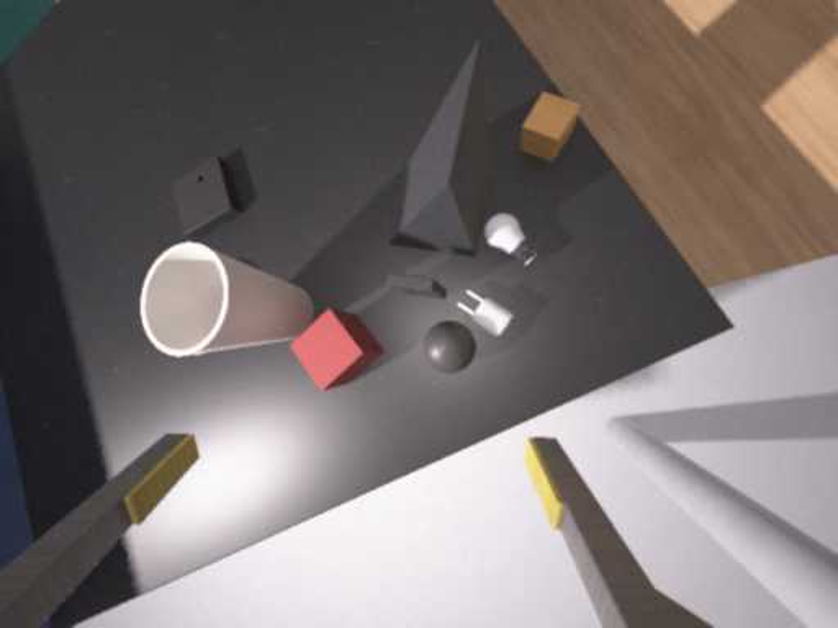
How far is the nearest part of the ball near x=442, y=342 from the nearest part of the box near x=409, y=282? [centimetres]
2.1

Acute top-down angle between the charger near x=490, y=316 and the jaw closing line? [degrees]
35

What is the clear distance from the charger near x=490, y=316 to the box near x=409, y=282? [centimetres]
1.4

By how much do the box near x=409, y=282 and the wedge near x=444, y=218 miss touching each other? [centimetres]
3.3

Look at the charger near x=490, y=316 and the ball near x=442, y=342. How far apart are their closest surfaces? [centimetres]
0.8

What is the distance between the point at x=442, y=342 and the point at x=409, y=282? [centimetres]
5.2

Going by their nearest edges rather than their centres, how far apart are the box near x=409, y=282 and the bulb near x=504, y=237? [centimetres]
5.2

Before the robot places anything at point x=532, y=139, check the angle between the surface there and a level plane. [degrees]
89

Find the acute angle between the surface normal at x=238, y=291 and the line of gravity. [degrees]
84

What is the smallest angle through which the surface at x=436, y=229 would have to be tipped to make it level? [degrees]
90

